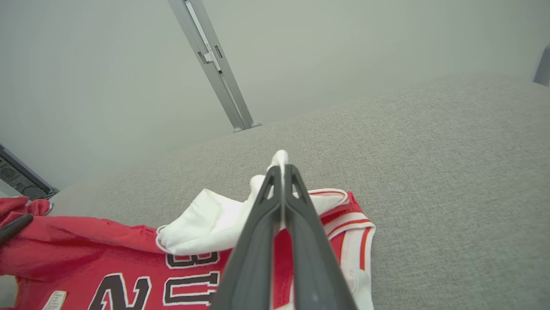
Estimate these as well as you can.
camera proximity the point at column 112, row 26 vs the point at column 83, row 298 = point at column 83, row 298
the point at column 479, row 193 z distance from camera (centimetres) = 18
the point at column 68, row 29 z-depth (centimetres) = 58
